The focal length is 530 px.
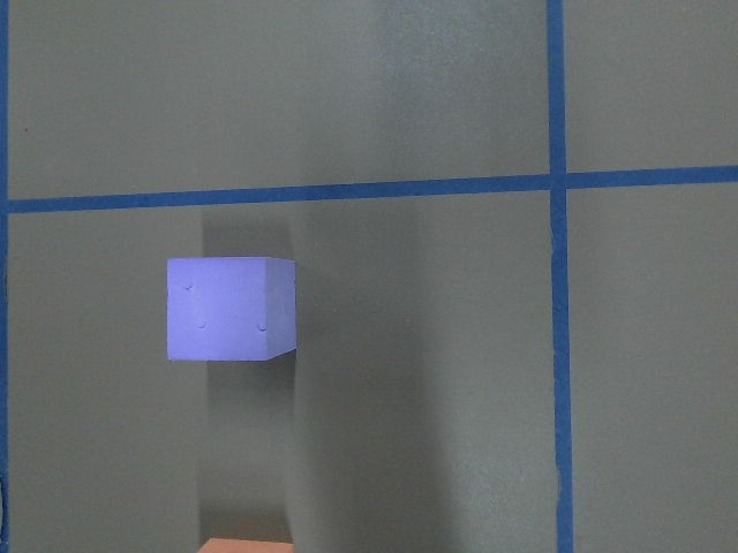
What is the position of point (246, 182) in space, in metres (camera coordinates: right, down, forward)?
(-0.086, -0.064, 0.372)

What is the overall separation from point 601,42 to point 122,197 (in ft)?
1.12

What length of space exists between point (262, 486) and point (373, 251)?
17.9 centimetres

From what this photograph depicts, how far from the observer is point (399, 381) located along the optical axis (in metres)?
0.35

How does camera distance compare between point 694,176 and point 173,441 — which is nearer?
point 694,176

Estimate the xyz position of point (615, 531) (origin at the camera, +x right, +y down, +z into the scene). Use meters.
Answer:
(0.154, 0.161, 0.332)

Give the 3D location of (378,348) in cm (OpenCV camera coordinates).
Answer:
(0.6, 5.0, 35.6)

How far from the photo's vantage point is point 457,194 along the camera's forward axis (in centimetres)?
35.0

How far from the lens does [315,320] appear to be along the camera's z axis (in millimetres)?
363

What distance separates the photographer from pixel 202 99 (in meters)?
0.38

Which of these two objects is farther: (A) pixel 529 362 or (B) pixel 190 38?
(B) pixel 190 38

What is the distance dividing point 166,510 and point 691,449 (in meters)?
0.35

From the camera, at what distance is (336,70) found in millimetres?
363

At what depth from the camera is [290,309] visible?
1.157 ft

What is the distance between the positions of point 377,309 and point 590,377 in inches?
5.60

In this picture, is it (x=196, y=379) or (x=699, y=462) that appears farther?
(x=196, y=379)

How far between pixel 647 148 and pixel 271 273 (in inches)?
9.67

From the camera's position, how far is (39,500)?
0.39 meters

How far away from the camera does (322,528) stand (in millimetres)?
360

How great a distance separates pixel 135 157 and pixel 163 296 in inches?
4.06

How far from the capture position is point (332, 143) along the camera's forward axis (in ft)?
1.19
